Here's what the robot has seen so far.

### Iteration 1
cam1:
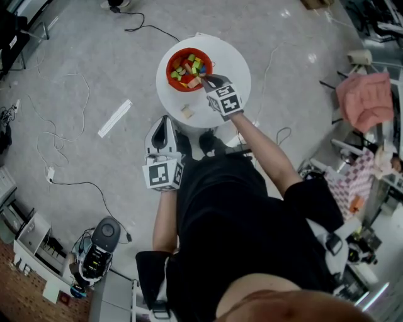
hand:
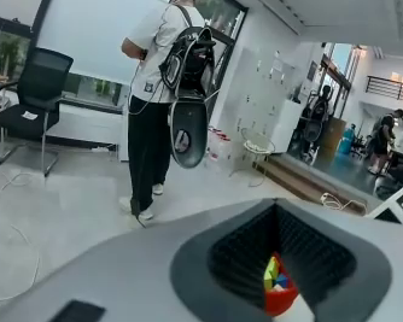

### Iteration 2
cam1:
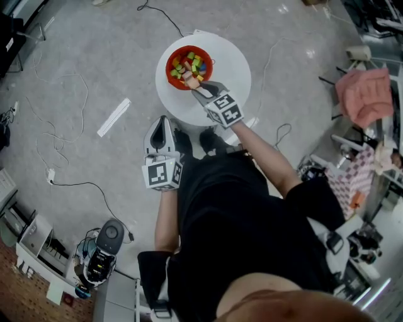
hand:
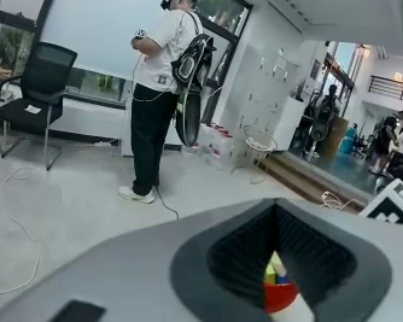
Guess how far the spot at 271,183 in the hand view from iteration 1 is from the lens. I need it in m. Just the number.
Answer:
2.46
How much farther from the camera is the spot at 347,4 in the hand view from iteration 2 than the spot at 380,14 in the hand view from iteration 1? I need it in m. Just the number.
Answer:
0.25
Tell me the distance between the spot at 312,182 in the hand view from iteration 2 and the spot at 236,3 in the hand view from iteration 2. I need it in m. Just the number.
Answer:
3.04
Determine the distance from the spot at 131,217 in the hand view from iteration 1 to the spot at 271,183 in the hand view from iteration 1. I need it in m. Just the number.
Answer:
1.78
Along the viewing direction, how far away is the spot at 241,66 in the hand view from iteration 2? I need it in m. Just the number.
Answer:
2.34
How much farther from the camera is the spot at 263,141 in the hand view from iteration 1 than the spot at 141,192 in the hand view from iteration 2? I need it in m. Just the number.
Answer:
0.96
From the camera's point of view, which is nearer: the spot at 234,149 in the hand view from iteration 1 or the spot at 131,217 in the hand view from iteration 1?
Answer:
spot at 131,217 in the hand view from iteration 1
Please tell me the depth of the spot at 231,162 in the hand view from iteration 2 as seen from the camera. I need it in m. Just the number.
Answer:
2.63
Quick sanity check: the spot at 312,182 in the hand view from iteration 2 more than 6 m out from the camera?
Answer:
No
